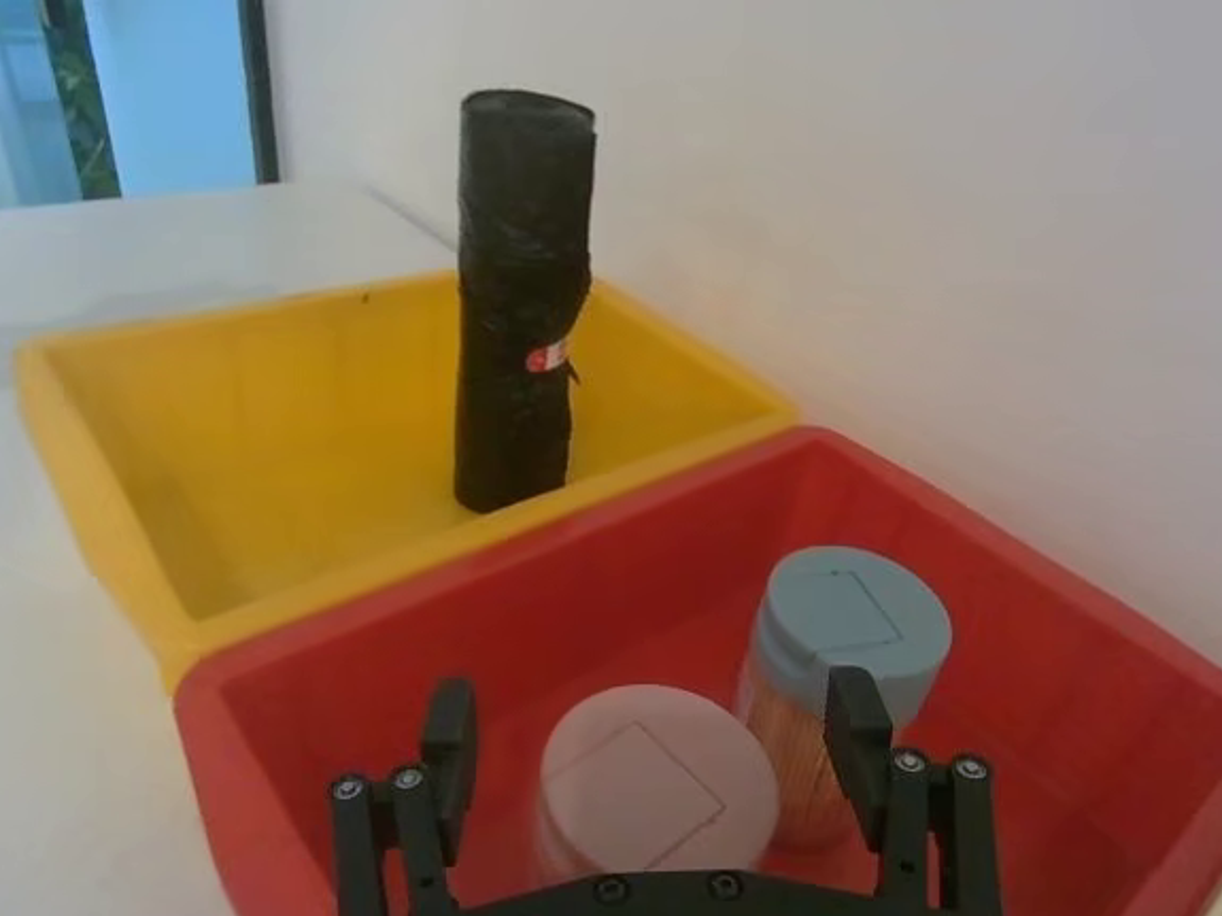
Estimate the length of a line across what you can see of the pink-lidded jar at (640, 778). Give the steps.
Physical span ≈ 4.9 cm
Edges: (540, 783), (773, 772)
Span in pixels = sqrt((773 - 540)^2 + (783 - 772)^2) = 233 px
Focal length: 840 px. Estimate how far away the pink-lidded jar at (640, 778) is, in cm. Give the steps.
Depth = focal length * physical span / span in pixels = 840 * 4.9 / 233 = 17.7 cm
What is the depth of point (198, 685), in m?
0.19
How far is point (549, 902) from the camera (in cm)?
11.0
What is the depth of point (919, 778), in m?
0.14
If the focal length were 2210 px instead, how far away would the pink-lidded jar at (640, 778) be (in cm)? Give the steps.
Depth = focal length * physical span / span in pixels = 2210 * 4.9 / 233 = 46.5 cm
